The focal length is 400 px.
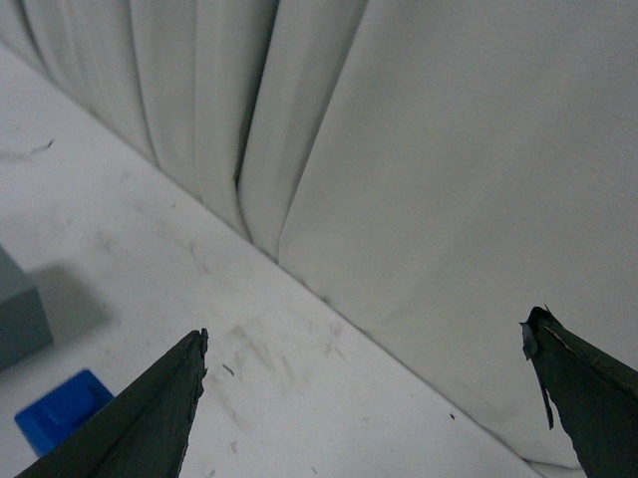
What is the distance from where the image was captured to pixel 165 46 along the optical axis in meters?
0.37

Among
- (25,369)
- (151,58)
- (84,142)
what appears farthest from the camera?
(84,142)

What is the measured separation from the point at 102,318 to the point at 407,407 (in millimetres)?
304

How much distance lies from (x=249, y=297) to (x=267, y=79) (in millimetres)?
226

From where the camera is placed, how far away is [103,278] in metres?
0.40

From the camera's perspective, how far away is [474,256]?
0.965 ft

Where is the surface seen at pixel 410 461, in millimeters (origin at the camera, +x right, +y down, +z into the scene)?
(82, 196, 355)

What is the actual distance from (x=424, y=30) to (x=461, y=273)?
17.4 centimetres

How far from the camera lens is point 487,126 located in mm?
241

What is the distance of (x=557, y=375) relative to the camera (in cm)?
8.9

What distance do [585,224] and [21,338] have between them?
40.5cm

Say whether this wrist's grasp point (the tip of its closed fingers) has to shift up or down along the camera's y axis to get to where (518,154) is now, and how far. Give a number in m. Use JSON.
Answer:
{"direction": "up", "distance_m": 0.077}

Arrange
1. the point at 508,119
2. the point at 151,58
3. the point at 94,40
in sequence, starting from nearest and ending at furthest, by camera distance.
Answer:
the point at 508,119, the point at 151,58, the point at 94,40

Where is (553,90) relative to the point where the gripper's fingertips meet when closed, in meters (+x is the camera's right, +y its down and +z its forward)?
(0.119, -0.106, 0.112)

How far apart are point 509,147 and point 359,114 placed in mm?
104

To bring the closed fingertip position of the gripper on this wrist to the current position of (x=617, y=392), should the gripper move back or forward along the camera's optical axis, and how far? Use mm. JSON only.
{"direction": "back", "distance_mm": 27}

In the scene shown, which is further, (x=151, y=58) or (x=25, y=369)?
(x=151, y=58)

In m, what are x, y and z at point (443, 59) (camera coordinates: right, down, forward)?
(0.074, -0.110, 0.235)

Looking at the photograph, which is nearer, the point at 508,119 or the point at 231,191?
the point at 508,119

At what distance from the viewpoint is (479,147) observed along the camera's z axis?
250 millimetres

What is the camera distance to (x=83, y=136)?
543 mm

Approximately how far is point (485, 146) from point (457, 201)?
0.146 ft

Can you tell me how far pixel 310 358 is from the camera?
400 mm

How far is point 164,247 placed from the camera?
447mm

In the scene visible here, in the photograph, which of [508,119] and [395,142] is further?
[395,142]

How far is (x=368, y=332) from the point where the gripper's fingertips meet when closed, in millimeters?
337

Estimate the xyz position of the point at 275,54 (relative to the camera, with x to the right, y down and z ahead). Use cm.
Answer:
(-3.3, -14.2, 29.5)
